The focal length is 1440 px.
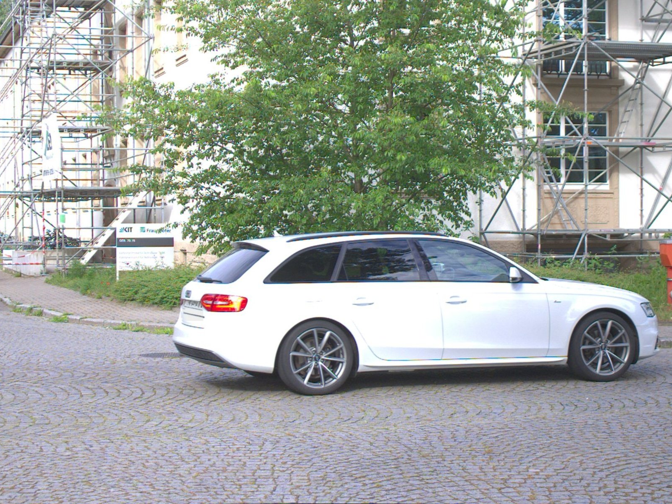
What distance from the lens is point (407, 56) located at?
27757mm

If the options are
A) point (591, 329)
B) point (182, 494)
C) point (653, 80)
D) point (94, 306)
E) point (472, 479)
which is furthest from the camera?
point (653, 80)

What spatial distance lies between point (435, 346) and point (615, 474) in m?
4.12

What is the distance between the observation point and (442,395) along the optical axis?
12.6 metres

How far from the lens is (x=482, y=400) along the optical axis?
1237 cm

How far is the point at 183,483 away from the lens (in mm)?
8397

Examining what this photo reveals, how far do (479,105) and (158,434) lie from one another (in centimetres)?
1701

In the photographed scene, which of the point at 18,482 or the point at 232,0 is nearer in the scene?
the point at 18,482

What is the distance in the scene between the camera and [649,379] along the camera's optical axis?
1374 cm

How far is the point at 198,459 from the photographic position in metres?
9.34

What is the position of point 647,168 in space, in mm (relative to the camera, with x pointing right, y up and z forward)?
(7437, 1970, 34415)

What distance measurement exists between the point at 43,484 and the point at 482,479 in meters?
2.59

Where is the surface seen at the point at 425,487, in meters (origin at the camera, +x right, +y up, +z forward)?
(0.52, -1.36, 8.40)

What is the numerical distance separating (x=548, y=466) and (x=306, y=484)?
162 centimetres

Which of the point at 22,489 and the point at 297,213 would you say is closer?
the point at 22,489

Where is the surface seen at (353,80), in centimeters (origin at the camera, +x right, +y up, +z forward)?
(33, 330, 2784)

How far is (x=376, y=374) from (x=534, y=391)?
1419mm

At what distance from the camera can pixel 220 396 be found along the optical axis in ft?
40.9

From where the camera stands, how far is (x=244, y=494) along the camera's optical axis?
8.06 metres

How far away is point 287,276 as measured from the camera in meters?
12.4

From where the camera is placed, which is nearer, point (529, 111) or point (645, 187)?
point (529, 111)

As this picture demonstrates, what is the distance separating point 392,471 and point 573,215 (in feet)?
84.1

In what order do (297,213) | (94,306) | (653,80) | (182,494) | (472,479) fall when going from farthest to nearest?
(653,80), (297,213), (94,306), (472,479), (182,494)
